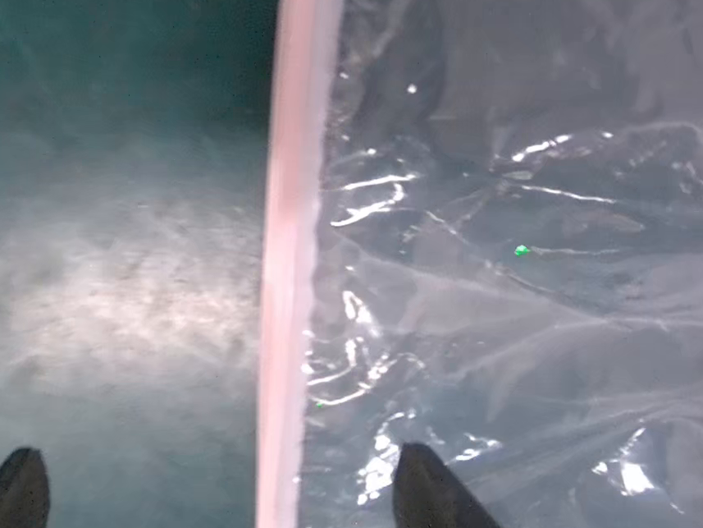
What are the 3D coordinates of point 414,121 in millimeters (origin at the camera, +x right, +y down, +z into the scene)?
(15, -35, 147)

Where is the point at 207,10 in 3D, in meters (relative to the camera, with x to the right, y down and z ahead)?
(-0.038, -0.063, 0.136)

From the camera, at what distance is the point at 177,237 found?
0.524ft

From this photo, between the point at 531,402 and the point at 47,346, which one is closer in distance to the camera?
the point at 47,346

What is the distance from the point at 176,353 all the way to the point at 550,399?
112 millimetres

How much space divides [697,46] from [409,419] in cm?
11.9

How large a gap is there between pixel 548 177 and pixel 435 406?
0.072 m

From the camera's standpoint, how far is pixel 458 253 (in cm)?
16.6

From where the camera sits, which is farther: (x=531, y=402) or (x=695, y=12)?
(x=531, y=402)

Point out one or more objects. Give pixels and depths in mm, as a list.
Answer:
- pink zip strip (297, 197): 155 mm

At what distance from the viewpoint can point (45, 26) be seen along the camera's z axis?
130 millimetres

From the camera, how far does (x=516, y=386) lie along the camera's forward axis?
18.7cm

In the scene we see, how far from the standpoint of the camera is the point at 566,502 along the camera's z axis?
20.6 cm

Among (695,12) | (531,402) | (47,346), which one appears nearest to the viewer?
(695,12)

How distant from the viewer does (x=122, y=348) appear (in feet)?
0.563

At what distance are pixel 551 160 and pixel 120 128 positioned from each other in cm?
11.5

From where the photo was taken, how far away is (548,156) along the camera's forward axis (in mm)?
155

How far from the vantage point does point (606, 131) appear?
0.154 metres
